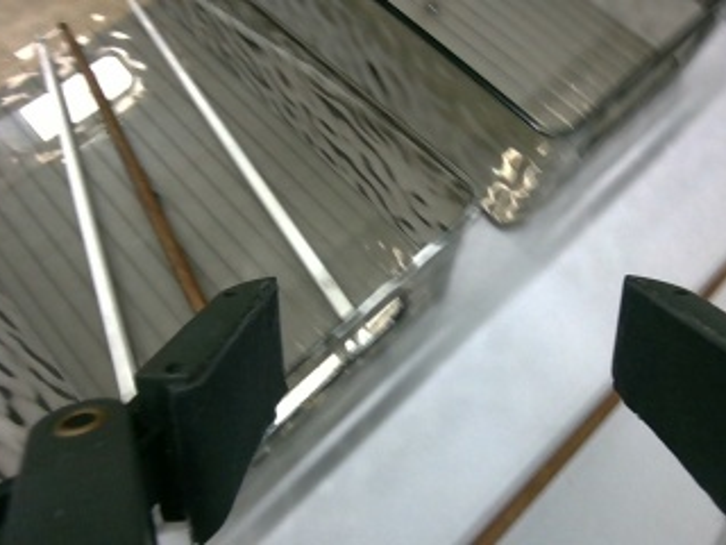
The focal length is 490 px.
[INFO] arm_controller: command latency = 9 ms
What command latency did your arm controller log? 9 ms
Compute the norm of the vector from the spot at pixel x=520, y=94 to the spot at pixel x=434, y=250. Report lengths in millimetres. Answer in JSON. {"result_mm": 154}
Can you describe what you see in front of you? I see clear plastic trays with ribbed bottoms standing on a pale surface. The tray on the left holds two whitish sticks and a brown one, and another brown stick lies on the surface outside the trays. My dark gripper fingers show at the lower left and the right of the view.
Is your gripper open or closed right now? My gripper is open, with its two dark fingers spread wide apart.
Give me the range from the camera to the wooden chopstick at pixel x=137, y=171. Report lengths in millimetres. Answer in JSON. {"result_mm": 250}
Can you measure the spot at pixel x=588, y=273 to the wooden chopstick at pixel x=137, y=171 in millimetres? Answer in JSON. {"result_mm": 222}
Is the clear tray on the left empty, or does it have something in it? It has something in it: a few thin sticks are lying inside.
